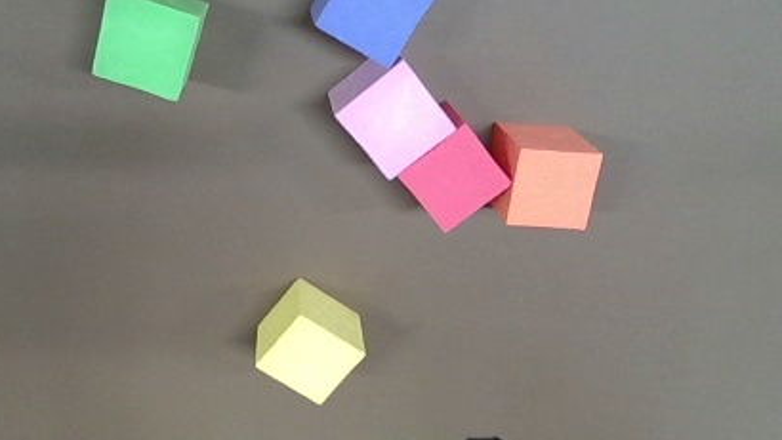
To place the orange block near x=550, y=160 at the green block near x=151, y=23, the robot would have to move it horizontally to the left in the image.
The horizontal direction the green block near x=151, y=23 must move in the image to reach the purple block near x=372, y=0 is right.
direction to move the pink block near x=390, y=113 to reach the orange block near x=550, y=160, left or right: right
